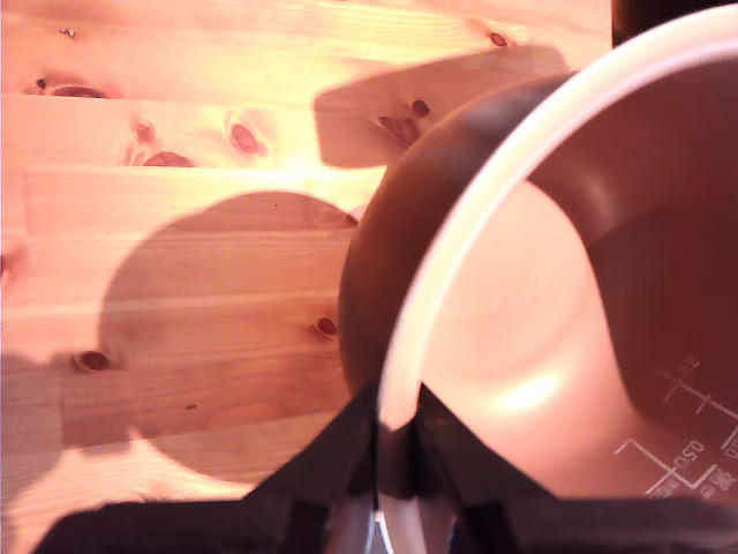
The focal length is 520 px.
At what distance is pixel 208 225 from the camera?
0.382m

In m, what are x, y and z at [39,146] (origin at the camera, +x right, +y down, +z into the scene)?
(-0.223, -0.086, 0.351)

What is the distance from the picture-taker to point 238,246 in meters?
0.387

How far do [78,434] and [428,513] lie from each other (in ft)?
1.048

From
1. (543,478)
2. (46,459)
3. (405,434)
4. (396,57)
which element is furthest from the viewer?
(396,57)

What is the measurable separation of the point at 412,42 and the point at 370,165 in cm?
11.9

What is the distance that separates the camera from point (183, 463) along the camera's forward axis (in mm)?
362

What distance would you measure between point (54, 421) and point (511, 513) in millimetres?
365

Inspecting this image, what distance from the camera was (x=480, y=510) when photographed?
68mm

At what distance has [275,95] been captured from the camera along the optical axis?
407 mm

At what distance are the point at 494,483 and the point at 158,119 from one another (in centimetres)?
37.1

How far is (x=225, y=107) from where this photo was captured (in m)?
0.394

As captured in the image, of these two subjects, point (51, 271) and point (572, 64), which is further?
point (572, 64)

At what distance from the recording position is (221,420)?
1.224 feet

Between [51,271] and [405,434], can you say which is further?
[51,271]

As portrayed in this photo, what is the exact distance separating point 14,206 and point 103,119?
0.268ft

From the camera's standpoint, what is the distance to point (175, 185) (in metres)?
0.377

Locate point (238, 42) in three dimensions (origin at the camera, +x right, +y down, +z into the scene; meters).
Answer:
(-0.103, -0.178, 0.401)

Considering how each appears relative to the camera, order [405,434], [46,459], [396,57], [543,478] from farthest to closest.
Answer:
1. [396,57]
2. [46,459]
3. [543,478]
4. [405,434]

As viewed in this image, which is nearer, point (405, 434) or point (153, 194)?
point (405, 434)

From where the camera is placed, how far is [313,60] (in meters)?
0.420

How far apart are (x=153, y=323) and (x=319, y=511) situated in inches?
12.87

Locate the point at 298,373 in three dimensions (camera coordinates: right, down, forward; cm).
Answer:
(-5.6, 7.4, 39.4)
